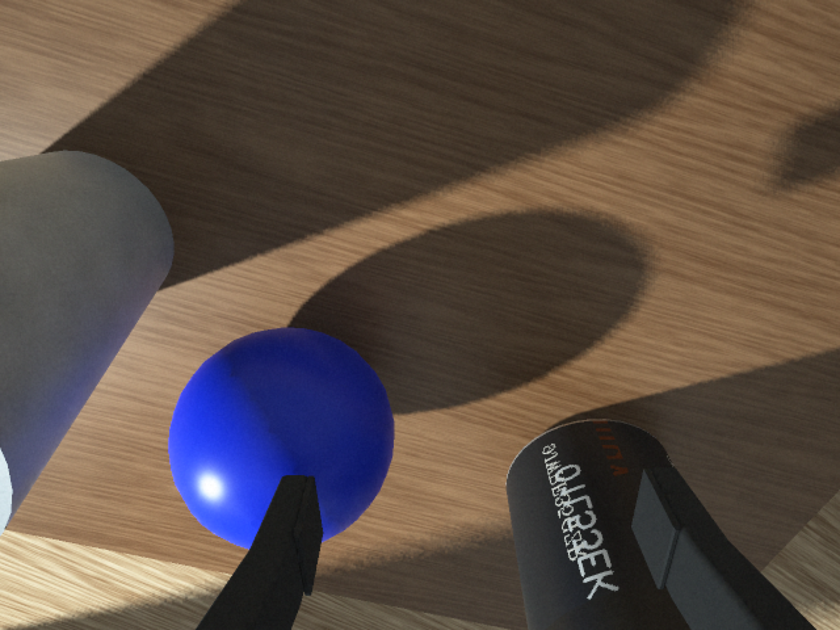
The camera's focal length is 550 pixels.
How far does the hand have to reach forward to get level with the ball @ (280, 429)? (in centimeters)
2.4 cm.
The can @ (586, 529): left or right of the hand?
Right.
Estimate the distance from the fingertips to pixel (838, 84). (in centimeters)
15.1 cm.
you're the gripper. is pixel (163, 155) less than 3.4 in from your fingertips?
No.
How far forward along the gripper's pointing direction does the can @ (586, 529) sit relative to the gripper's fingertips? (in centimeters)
3.1 cm.
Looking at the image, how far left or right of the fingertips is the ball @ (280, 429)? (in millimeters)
Left 49 mm.
